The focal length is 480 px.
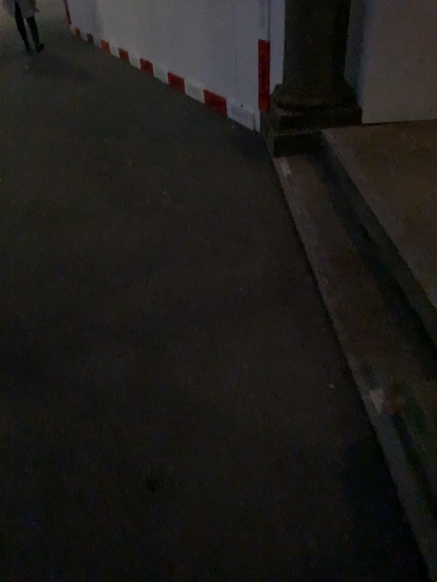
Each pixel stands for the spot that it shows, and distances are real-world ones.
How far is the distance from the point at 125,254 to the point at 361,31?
6.79 feet

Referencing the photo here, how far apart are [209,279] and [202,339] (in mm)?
423

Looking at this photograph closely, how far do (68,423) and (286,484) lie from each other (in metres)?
0.81

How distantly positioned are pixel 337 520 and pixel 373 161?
216 centimetres

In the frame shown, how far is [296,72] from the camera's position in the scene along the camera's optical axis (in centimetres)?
323

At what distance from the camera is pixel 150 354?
79.0 inches

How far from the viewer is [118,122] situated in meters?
4.56

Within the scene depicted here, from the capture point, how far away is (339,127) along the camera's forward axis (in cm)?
334

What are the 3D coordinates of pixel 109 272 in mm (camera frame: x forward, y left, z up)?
(2516, 565, 62)

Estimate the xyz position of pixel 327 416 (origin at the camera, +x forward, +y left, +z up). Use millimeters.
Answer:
(1676, -383, -457)

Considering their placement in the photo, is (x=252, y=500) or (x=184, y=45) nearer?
(x=252, y=500)

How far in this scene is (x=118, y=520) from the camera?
144cm

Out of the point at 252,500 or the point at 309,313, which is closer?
the point at 252,500

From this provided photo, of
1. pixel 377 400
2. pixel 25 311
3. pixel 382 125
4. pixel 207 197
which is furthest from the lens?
pixel 382 125

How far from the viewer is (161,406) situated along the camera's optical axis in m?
1.78

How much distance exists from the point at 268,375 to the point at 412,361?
0.54 metres

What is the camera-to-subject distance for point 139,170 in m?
3.59

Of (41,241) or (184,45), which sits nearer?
(41,241)

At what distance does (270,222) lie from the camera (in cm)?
279

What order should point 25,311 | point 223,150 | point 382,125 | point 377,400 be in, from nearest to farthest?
point 377,400 < point 25,311 < point 382,125 < point 223,150

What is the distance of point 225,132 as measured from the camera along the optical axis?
13.5 ft

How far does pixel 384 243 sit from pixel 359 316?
453 millimetres

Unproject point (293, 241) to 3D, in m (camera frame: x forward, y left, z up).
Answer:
(2.60, -0.41, 0.24)
